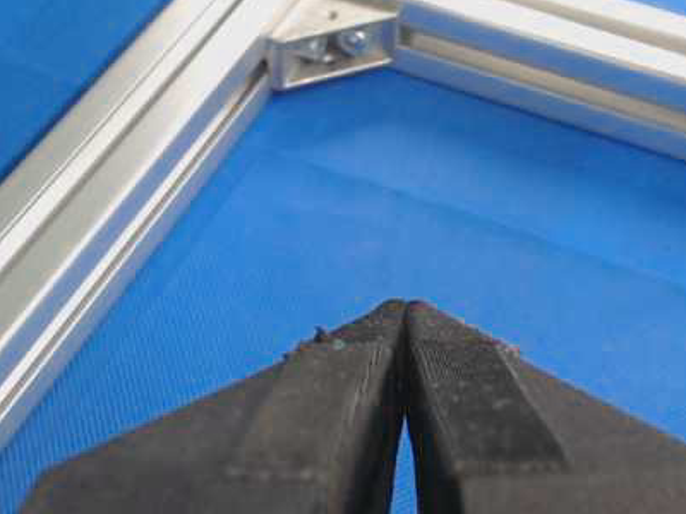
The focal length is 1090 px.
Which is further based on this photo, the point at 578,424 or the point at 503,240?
the point at 503,240

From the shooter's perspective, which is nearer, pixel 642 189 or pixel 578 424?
pixel 578 424

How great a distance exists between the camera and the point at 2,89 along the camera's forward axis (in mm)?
338

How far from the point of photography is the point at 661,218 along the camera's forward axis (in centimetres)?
31.2

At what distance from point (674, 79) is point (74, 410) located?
0.189 m

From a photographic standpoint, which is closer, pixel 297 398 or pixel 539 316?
pixel 297 398

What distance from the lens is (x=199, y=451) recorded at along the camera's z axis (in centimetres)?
8.3

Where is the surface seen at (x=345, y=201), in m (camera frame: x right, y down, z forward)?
(0.001, -0.016, 0.312)

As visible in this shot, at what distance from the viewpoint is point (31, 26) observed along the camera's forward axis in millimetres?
359

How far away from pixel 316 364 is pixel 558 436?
0.105 feet

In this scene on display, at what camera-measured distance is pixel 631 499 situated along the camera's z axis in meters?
0.072

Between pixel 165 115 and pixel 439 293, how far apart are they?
0.087 m

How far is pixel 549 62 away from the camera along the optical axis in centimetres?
32.9

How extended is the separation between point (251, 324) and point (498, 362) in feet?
0.576

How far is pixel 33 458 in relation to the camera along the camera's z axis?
0.256 meters

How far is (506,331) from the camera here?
0.935 ft

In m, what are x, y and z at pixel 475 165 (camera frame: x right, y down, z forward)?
(0.039, -0.027, 0.324)
